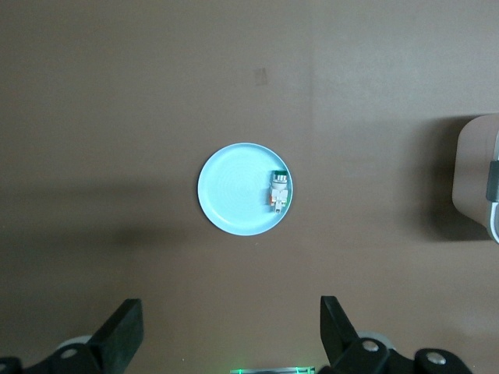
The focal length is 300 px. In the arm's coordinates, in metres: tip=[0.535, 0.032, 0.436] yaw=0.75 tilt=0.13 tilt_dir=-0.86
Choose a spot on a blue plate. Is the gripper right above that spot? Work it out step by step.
Blue plate: pixel (235, 178)
Where the gripper would land: (247, 172)
Offset right in the picture ≈ -0.025 m
Offset up in the picture ≈ -0.011 m
Picture right, in the arm's axes = (cos(yaw), sin(yaw)) = (cos(0.75), sin(0.75)) = (0.732, 0.682)
Picture up, in the arm's axes = (-sin(yaw), cos(yaw)) = (-0.682, 0.732)
Move = offset right · picture right + offset up · picture up = -0.025 · (0.732, 0.682) + (-0.011) · (-0.682, 0.732) = (-0.011, -0.025) m
New position = tip + move = (0.535, 0.032) + (-0.011, -0.025) = (0.524, 0.007) m
Distance to move = √((-0.011)² + (-0.025)²) = 0.027 m
Lined up (within 0.02 m)? 0.027 ≥ 0.02, so no
